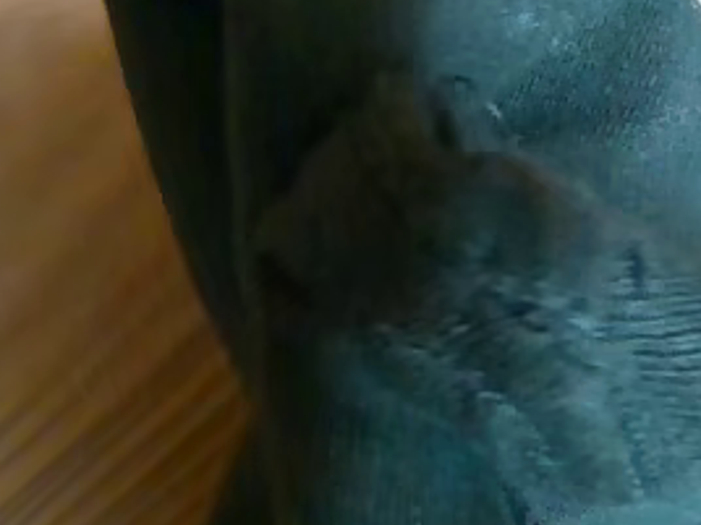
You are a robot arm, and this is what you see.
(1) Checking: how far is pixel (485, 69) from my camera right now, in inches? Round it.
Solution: About 3 in.
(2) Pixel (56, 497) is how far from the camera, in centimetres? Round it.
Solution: 18 cm or so.
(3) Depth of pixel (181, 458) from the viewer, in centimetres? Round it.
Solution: It's roughly 18 cm from the lens.
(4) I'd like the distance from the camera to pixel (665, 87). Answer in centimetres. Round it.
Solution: That's 9 cm.
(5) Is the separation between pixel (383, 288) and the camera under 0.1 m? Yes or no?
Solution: yes
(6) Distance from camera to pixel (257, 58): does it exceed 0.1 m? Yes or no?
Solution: no
